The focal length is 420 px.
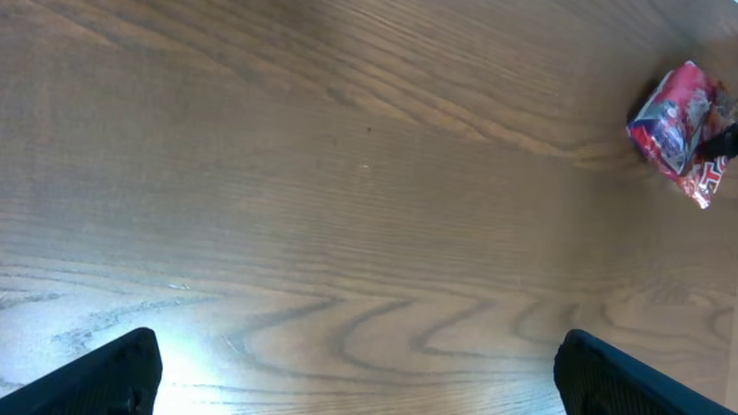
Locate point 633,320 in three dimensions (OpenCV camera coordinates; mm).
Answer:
(392, 168, 624)

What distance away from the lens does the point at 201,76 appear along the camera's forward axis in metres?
0.32

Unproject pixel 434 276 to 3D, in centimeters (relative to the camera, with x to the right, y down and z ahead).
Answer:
(7.0, 7.3, 44.4)

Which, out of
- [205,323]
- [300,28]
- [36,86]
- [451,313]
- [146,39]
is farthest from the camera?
[451,313]

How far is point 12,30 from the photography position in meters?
0.27

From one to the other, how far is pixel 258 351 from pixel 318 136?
0.20 metres

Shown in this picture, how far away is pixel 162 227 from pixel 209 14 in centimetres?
17.2

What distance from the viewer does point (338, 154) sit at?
0.38 meters

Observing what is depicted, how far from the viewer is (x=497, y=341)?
0.49 metres

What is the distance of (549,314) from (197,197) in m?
0.44

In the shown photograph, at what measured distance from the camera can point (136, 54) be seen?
301 mm

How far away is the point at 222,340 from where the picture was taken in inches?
13.45

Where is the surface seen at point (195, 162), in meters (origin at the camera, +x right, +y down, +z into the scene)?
(-0.137, -0.036, 0.324)

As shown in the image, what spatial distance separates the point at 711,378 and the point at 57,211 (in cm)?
99.0

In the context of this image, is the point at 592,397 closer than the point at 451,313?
Yes

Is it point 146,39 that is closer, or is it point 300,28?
point 146,39

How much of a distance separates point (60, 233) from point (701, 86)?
0.75m

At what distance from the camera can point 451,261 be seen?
1.488ft

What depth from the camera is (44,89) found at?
275 millimetres

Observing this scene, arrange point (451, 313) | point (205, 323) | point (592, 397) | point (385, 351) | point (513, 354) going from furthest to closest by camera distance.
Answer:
point (513, 354)
point (451, 313)
point (385, 351)
point (205, 323)
point (592, 397)

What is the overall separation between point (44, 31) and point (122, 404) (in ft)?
0.99

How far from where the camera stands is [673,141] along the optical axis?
21.90 inches
